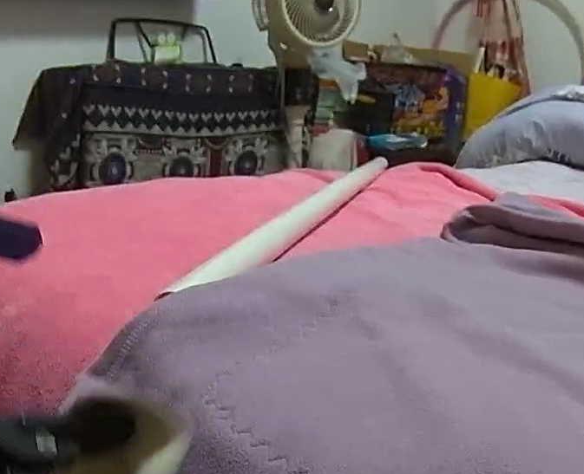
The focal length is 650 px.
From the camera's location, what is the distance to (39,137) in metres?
1.480

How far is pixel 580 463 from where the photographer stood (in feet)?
0.553

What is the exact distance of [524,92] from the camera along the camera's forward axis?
2541 mm

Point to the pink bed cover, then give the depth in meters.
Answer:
(48,289), 0.303 meters

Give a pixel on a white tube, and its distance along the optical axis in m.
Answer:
[282,224], 0.389 m

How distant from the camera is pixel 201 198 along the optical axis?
18.91 inches

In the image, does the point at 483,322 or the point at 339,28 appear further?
the point at 339,28

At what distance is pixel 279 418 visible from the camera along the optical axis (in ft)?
0.658

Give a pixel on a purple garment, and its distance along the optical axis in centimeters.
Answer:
[508,402], 20.0 centimeters

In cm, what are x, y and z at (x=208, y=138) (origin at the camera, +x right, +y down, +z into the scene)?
(-21.0, -25.3, 162.6)

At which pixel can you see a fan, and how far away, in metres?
[312,8], 1.602 metres

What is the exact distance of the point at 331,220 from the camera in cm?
46.9

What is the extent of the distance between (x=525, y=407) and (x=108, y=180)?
4.407 feet

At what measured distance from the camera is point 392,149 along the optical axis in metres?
2.067

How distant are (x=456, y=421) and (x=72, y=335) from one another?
164 millimetres

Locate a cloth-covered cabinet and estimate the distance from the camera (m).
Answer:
(160, 125), 1.517 m

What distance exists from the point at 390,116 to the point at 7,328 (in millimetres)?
1892

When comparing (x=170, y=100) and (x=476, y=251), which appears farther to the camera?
(x=170, y=100)

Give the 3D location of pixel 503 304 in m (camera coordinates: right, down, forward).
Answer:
(0.098, 0.030, 0.291)

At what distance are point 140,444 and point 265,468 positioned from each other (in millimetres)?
46

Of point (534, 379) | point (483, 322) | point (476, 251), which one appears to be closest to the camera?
point (534, 379)

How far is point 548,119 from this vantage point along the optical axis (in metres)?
1.177
